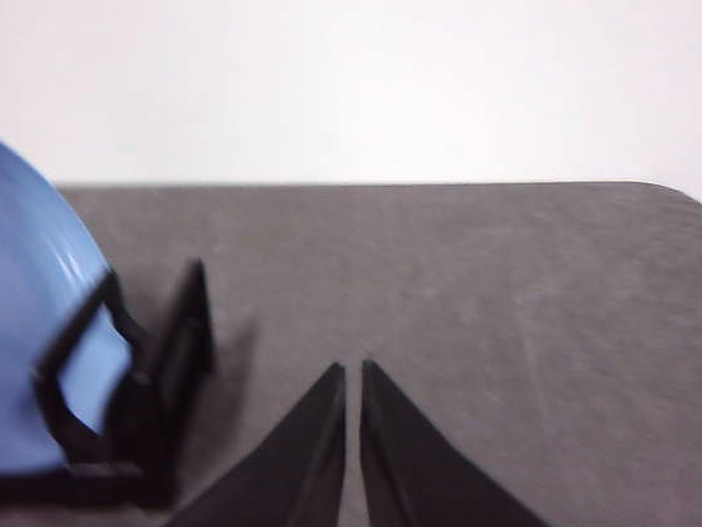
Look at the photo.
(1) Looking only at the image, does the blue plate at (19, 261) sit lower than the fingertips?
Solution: No.
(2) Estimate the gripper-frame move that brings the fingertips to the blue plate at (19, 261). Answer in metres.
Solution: Move the gripper 0.206 m to the left, 0.068 m down and 0.226 m forward.
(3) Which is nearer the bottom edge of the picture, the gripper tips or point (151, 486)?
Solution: Point (151, 486) is nearer the bottom of the picture than the gripper tips.
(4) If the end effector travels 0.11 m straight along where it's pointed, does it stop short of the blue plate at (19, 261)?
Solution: Yes
